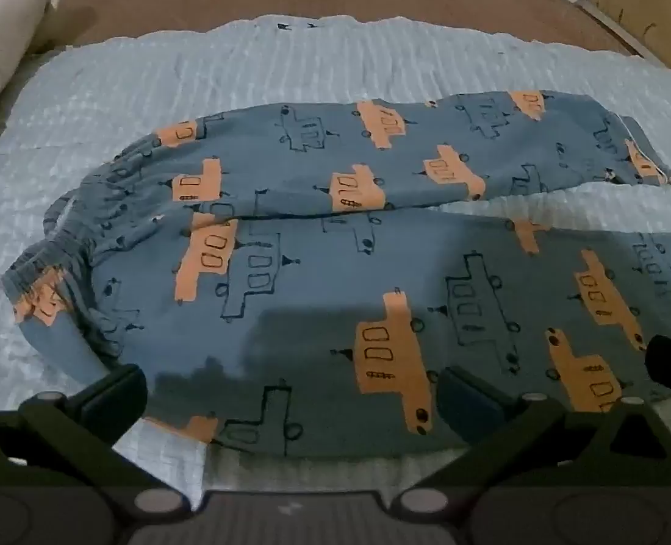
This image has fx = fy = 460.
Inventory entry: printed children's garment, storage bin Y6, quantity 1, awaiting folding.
- For the log: distance between pixel 203,151 and the light blue quilt located at 75,113 (cm)?
- 22.2 cm.
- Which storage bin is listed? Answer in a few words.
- Bin Y6
- Pixel 444,451 is how far from the camera (cm)?
- 23.2 cm.
- Is pixel 132,229 further away from the camera than pixel 203,151? Yes or no?
- No.
- Camera distance of the light blue quilt located at 75,113 (cm)?
- 46.5 cm.
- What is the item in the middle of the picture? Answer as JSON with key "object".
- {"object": "pants"}
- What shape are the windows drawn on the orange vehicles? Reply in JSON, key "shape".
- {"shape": "rectangular"}
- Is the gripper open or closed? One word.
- Open
